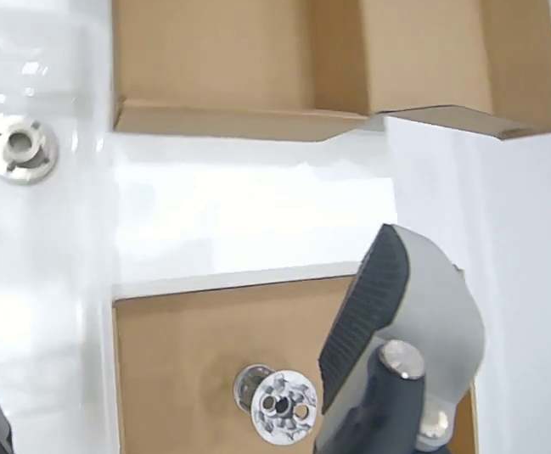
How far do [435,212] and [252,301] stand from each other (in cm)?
108.4

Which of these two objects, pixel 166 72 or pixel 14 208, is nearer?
pixel 14 208

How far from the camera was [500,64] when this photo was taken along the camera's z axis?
0.48m

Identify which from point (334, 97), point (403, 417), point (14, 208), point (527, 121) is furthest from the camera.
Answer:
point (527, 121)

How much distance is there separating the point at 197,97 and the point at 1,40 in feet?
0.57

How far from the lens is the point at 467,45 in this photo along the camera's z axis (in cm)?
47.2

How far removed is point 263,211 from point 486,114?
237 mm

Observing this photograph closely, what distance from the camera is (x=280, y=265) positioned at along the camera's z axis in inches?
15.54

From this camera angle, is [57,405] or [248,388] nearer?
[57,405]

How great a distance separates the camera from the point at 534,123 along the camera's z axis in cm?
46.9

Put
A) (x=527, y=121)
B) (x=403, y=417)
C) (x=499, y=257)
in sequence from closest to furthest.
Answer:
(x=403, y=417) < (x=527, y=121) < (x=499, y=257)

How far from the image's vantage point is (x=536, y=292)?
150.8cm

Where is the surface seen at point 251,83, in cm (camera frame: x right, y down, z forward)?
(-2.4, -13.4, 39.1)

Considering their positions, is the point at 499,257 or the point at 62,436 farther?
the point at 499,257

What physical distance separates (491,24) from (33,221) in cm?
52.3

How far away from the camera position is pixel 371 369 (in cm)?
8.3

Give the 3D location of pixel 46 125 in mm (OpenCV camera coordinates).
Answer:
(-189, -81, 304)

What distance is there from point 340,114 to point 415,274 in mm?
279

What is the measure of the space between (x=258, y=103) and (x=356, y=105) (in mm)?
89

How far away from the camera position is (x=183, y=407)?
0.34m

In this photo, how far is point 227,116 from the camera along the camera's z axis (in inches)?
12.62

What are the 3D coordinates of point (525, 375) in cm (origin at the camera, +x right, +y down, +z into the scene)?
(77.6, 47.4, 145.3)

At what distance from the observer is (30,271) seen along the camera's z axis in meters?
0.29
